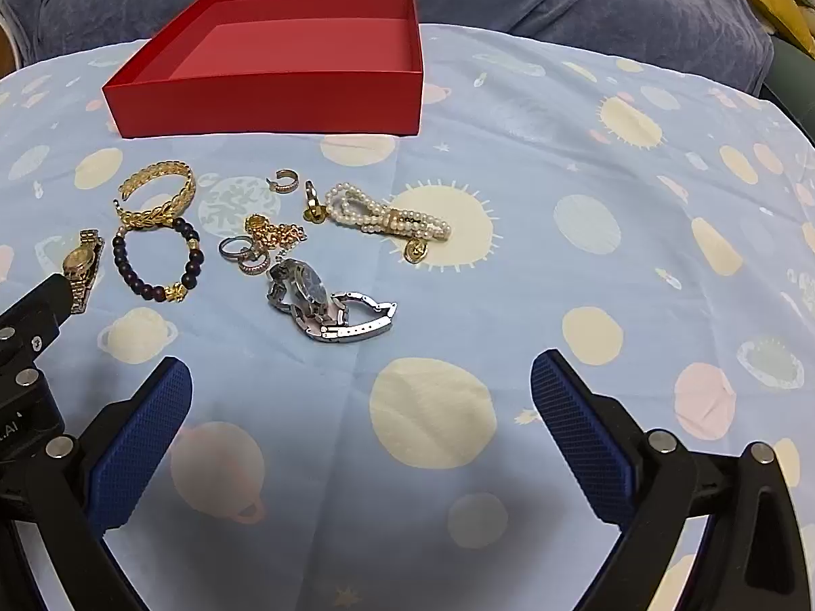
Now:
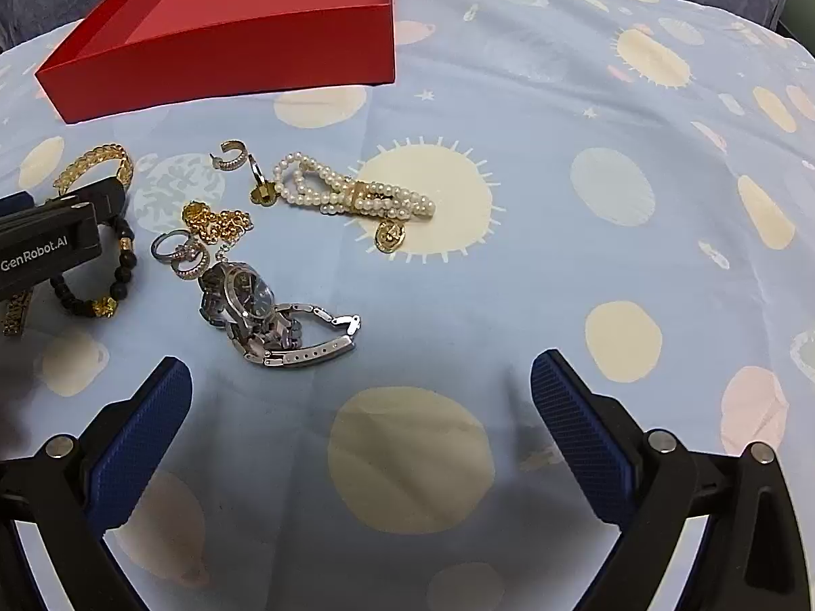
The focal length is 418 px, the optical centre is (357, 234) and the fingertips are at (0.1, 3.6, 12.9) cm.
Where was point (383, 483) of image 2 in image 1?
[412, 429]
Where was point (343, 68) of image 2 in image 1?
[376, 120]
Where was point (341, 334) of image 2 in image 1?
[382, 316]
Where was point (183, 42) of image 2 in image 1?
[248, 82]
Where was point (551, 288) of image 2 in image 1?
[537, 295]
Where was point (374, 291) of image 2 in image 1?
[405, 289]
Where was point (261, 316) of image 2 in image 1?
[319, 301]
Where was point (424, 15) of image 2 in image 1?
[442, 80]
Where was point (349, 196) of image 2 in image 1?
[386, 219]
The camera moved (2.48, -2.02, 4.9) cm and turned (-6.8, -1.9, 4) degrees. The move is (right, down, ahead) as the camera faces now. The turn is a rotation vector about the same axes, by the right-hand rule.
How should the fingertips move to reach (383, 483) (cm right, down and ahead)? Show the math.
Match in image 1: (412, 429)
Lens distortion: too large to triangulate
Depth by eye ≈ 11.6 cm
Right of the camera ≈ 0.8 cm
Down from the camera ≈ 7.9 cm
From the fingertips = (right, down, depth) − fingertips = (0.8, 7.9, 11.6) − (0.1, 3.6, 12.9) = (0.7, 4.3, -1.3) cm
Between the fingers? no
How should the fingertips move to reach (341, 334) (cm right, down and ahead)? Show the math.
Match in image 1: (382, 316)
Lens distortion: small
Corrected for the turn = (382, 316) rotated by (6.8, 1.9, -4) degrees = (399, 263)
Disparity in y = 263 − 334 = -71 px
Pixels from centre = 263 − 234 = 29 px
Depth = (focal length × move down − pixels from centre × move ahead) / disparity = (418 × (-2.02) − 29 × 4.9) / (-71) = (-844.36 − 142.1) / (-71) = -986.46 / (-71) = 13.9 cm
Right of the camera = (x − centre x) × depth / focal length = (341 − 357) × 13.9 / 418 = -0.5 cm
Down from the camera = (y − centre y) × depth / focal length = (334 − 234) × 13.9 / 418 = 3.3 cm
From the fingertips = (right, down, depth) − fingertips = (-0.5, 3.3, 13.9) − (0.1, 3.6, 12.9) = (-0.6, -0.3, 1.0) cm
Between the fingers? maybe
